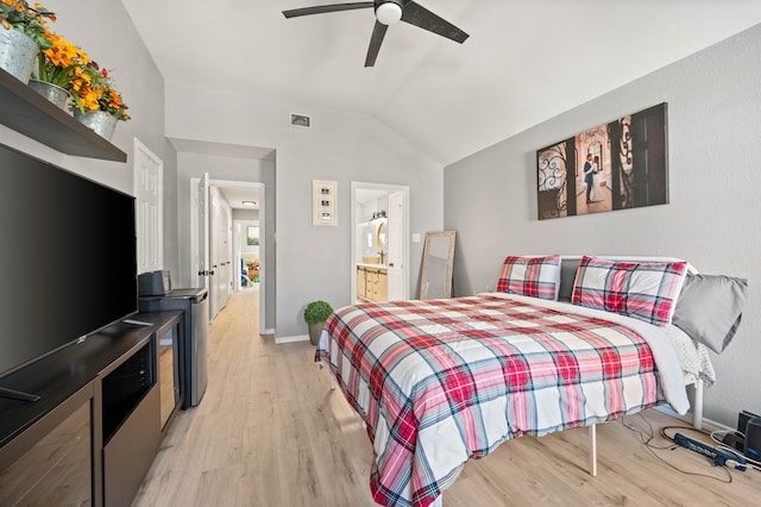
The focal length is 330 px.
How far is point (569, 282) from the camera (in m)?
2.82
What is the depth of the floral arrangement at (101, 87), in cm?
146.1
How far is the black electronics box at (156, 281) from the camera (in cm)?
237.9
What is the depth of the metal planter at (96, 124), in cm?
158.5
